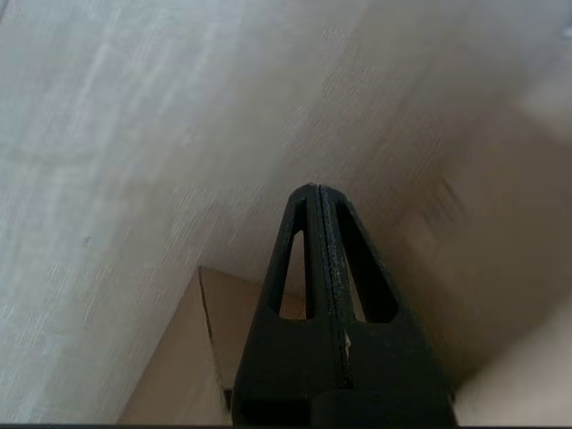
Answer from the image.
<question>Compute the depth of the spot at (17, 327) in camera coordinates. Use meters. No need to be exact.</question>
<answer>0.27 m</answer>
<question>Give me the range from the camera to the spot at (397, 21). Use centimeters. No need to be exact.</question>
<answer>29 cm</answer>
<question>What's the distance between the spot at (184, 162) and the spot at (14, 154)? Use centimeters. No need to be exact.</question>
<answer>10 cm</answer>
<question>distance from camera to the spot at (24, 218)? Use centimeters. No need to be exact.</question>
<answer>25 cm</answer>
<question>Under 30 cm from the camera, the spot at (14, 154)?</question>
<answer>Yep</answer>
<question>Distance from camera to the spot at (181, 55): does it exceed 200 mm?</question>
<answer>Yep</answer>
